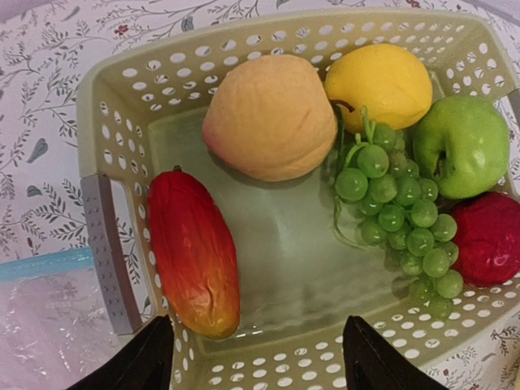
Pointing the fingers straight at the green fruit at (461, 138) calls for a shift of 5.2 in to the right and 2.2 in up.
The sideways correction needed to align the end effector with the lemon at (382, 77) is 2.9 in to the right.
In the camera picture, the jaws need to travel toward the lemon at (382, 77) by going up.
